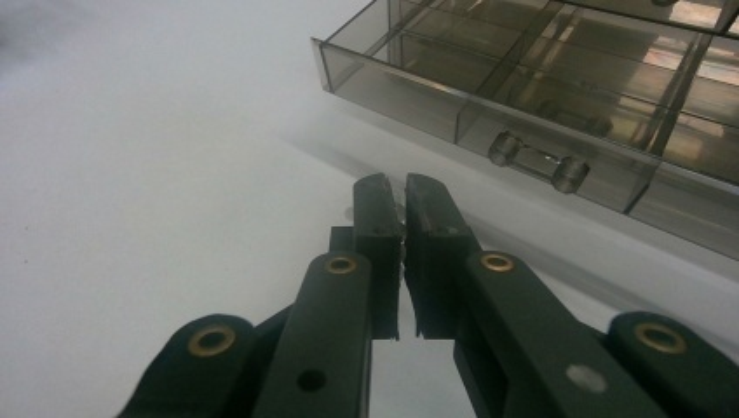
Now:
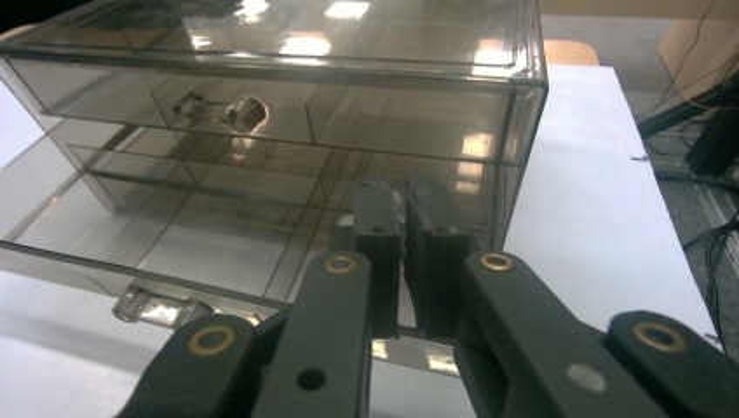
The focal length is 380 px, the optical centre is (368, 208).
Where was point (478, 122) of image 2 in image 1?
out of view
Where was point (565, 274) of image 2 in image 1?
out of view
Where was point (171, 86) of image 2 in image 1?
out of view
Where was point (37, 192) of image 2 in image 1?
[370, 37]
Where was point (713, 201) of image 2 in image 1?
out of view
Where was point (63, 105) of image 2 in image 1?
out of view
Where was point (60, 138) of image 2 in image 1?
out of view
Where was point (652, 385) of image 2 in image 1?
on the gripper
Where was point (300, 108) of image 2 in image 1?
out of view
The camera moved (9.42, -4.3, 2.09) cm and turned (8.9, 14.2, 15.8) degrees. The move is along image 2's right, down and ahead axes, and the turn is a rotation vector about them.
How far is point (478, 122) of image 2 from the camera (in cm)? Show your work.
Match in image 1: out of view, so can't triangulate
Depth by eye ≈ 13.1 cm
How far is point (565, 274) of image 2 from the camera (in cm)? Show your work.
Match in image 1: out of view, so can't triangulate
Depth by eye ≈ 19.1 cm
